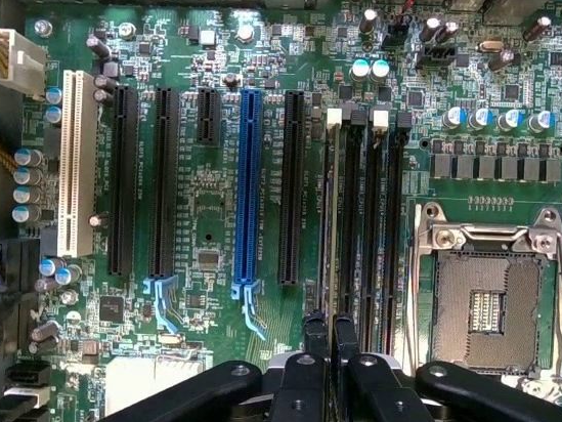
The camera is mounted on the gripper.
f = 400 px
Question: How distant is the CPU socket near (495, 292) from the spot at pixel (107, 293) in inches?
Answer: about 7 in

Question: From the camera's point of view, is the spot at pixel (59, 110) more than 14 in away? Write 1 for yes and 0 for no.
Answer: 0

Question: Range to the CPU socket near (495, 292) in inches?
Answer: about 7 in

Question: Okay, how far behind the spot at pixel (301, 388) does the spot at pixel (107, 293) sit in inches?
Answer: about 4 in

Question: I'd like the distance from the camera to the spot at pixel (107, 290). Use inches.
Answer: about 8 in

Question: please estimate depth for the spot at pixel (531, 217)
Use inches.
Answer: about 7 in

